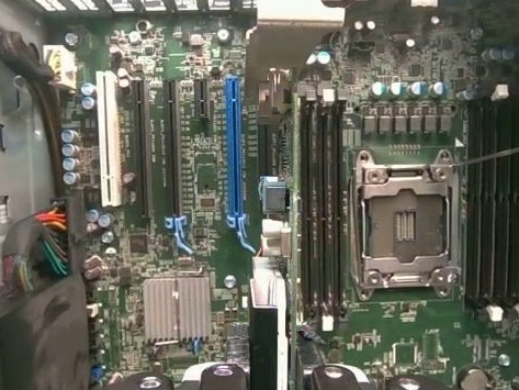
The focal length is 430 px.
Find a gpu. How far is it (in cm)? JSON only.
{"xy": [262, 376], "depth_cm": 12.0}
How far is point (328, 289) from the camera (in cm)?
29.6
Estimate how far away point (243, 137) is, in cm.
28.8
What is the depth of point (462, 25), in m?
0.29
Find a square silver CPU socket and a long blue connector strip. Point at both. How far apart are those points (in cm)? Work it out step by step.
Square silver CPU socket: at (407, 223), depth: about 29.6 cm
Long blue connector strip: at (232, 145), depth: about 28.3 cm
Offset in the image plane: about 13.1 cm
Depth offset = 29.6 - 28.3 = 1.3 cm
Straight-line distance = sqrt(offset in the image plane^2 + depth offset^2) = sqrt(13.1^2 + 1.3^2) = 13.2 cm
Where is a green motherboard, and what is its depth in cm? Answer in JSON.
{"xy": [416, 343], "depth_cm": 30.5}
